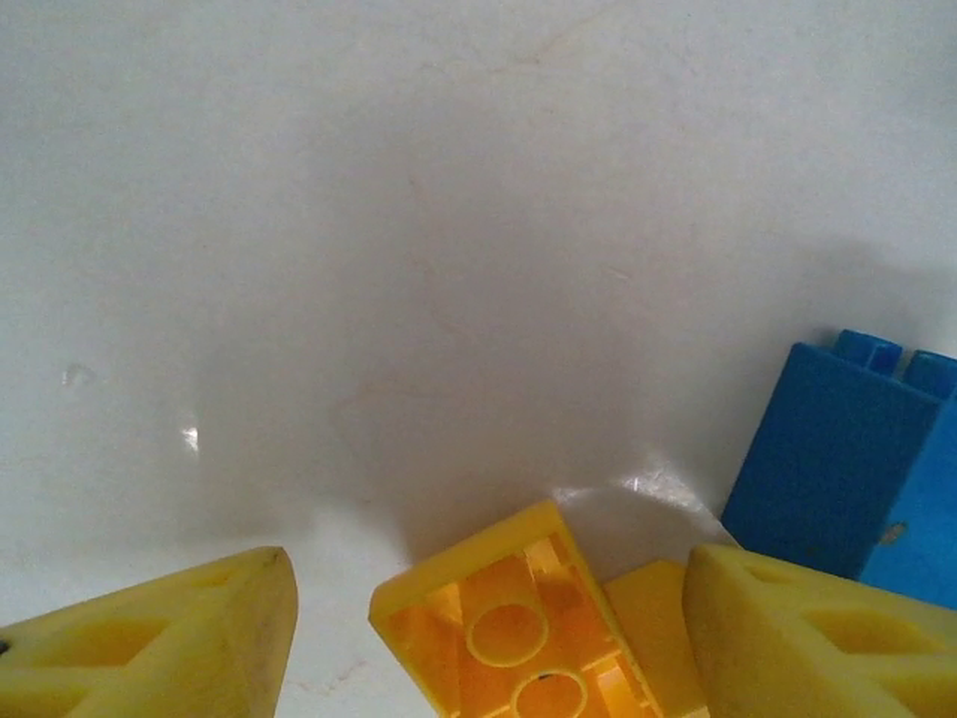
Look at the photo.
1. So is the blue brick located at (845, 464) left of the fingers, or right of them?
Right.
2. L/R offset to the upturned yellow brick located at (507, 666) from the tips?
Right by 0.3 centimeters.
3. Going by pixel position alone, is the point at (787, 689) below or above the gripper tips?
Below.
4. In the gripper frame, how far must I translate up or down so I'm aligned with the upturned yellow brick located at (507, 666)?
Down by 1.0 centimeters.
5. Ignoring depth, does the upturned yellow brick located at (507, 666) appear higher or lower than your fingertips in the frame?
Lower.
